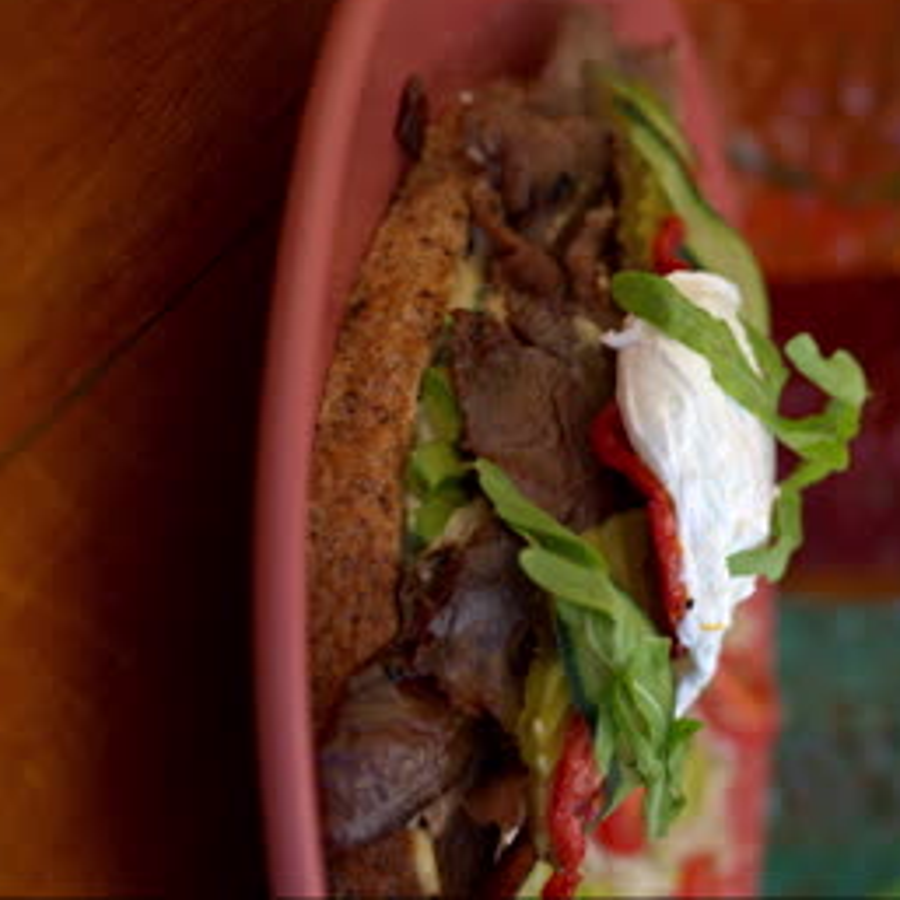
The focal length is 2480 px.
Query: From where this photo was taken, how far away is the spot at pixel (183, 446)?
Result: 42.1 centimetres
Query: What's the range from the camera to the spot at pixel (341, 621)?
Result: 41.2 centimetres
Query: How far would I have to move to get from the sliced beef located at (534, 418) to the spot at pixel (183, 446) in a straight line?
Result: 6.1 centimetres
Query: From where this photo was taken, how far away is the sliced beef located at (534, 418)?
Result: 43.9 centimetres
